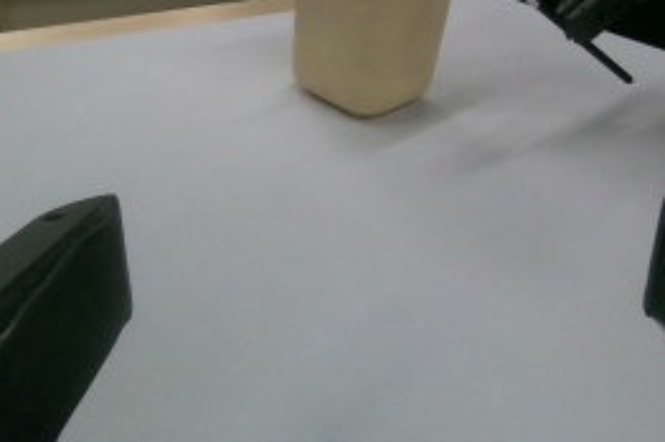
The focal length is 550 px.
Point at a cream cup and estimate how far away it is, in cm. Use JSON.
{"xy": [374, 13], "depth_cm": 32.8}
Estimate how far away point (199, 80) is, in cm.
39.5
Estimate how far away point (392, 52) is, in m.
0.344
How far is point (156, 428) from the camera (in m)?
0.176
